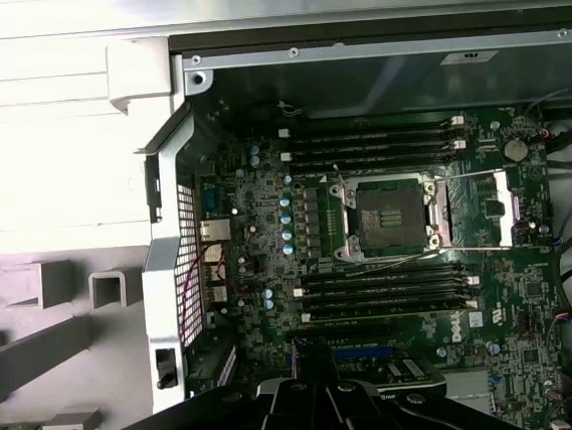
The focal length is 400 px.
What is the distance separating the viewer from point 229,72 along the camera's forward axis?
212 mm

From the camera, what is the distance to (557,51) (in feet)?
0.713

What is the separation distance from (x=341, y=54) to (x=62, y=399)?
377mm

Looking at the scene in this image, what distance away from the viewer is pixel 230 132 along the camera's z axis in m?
0.351

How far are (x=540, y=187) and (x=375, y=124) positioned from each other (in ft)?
0.516

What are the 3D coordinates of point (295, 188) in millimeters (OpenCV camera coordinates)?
(8, -23, 351)

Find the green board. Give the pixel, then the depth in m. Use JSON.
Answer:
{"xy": [269, 245], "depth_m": 0.350}

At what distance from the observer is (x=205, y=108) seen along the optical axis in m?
0.240

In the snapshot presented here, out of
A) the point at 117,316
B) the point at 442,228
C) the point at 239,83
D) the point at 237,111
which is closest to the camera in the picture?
the point at 239,83

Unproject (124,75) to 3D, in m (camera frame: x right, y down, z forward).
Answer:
(-0.082, -0.071, 0.203)

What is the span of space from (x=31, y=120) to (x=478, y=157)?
0.413m

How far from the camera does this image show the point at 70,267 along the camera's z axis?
0.366 m

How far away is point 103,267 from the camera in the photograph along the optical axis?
366mm

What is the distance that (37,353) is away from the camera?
0.289 m

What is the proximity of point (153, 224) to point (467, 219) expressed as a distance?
269 mm

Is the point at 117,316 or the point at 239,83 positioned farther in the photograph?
the point at 117,316

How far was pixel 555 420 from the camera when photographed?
13.52 inches

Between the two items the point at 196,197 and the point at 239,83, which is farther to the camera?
the point at 196,197
